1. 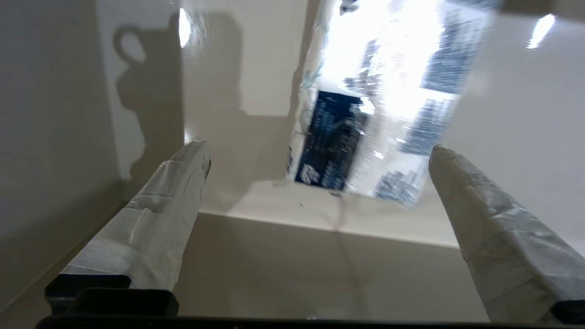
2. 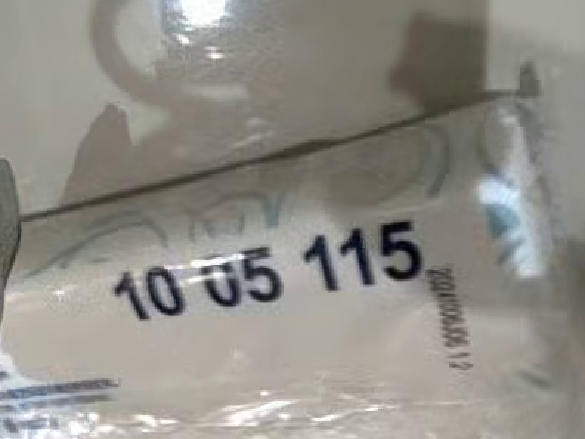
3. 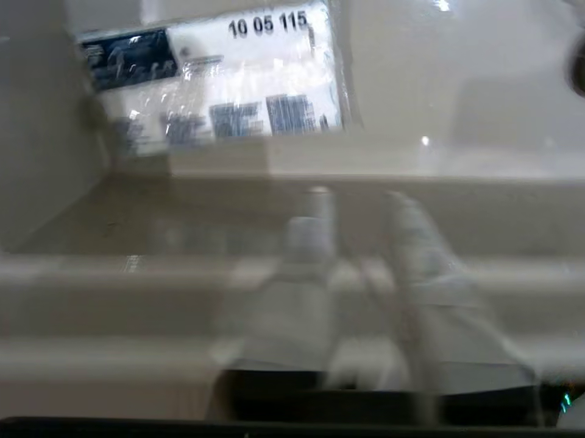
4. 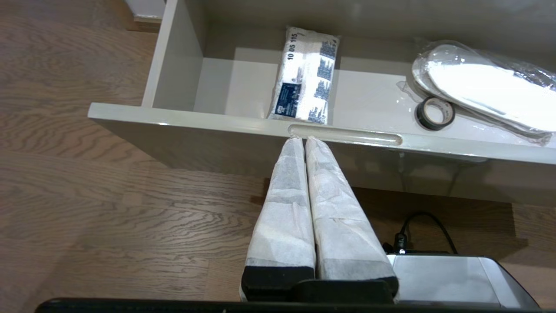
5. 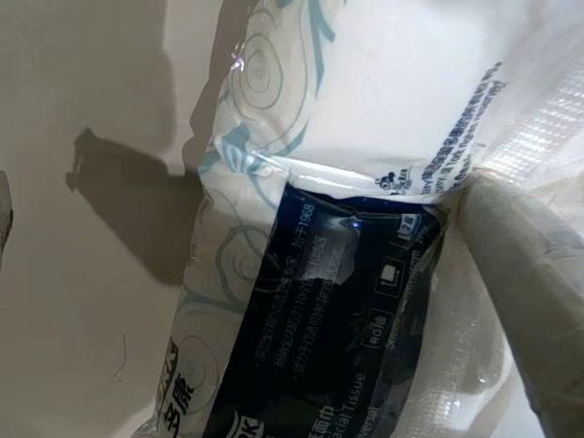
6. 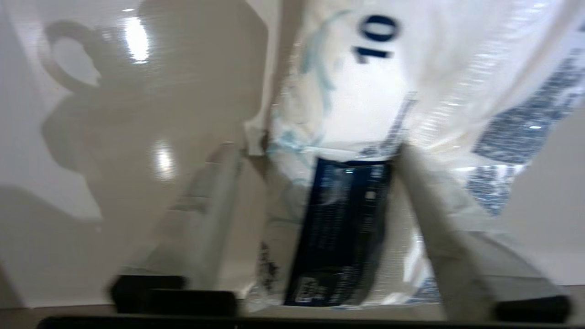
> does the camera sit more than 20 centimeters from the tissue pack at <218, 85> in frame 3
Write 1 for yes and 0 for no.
1
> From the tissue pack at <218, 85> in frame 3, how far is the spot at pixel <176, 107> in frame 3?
4.3 centimeters
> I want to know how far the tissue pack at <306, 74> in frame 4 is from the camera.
51.3 centimeters
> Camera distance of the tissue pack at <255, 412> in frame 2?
18.7 centimeters
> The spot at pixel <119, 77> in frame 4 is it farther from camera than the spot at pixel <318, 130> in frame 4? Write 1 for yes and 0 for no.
1
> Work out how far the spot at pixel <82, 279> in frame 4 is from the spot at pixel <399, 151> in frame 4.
97.0 centimeters
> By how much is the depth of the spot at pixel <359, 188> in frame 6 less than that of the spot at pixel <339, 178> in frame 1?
12.5 centimeters
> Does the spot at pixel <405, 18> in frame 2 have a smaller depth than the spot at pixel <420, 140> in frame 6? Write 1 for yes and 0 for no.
0
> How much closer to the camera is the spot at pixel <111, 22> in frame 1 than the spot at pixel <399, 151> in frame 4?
7.9 centimeters
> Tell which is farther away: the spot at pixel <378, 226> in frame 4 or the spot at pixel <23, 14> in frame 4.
the spot at pixel <23, 14> in frame 4
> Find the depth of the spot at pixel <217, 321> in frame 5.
9.8 centimeters
